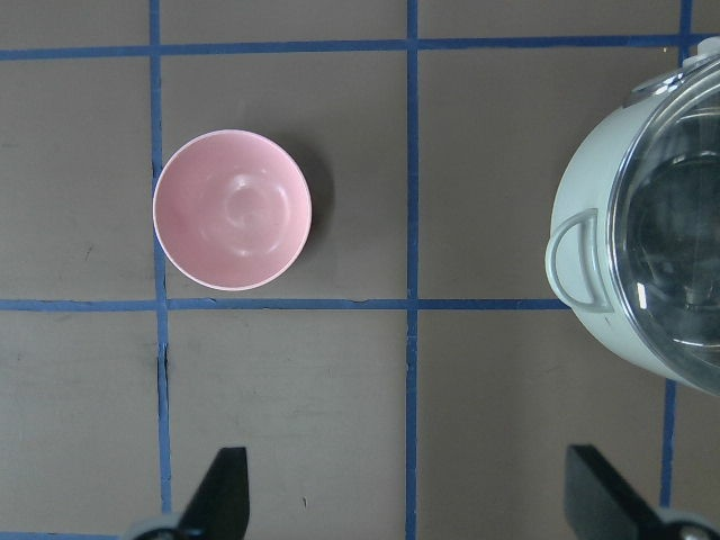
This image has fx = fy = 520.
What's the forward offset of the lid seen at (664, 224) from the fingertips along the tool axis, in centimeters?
28.7 centimeters from the fingertips.
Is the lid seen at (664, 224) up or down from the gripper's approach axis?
To aim directly at the lid seen at (664, 224), the end effector must shift, in its own frame, up.
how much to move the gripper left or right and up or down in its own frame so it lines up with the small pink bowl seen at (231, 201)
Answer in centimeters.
The in-plane displacement from the gripper axis to the small pink bowl seen at (231, 201) amounts to 13.5 centimeters to the left and 8.8 centimeters up.
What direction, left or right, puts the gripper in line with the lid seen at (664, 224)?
My answer: right.
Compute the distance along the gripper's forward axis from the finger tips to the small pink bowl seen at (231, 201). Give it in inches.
The small pink bowl seen at (231, 201): 13.1 inches.
